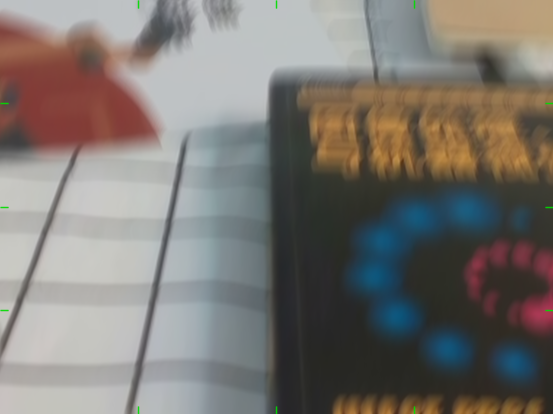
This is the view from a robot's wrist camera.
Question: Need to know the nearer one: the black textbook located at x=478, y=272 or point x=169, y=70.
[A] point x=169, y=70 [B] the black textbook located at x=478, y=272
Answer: [B]

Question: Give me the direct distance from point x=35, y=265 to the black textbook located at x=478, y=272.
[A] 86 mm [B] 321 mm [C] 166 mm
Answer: [C]

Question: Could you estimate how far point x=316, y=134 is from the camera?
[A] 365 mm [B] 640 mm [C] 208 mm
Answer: [A]

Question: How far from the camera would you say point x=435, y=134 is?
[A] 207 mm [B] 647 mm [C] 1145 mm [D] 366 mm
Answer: [D]

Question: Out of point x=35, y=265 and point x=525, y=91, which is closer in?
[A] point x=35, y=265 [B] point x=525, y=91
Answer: [A]

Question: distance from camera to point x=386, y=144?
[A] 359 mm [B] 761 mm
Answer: [A]

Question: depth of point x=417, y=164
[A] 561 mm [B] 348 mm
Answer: [B]

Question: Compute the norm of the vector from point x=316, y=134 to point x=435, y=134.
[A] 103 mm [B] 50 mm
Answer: [B]

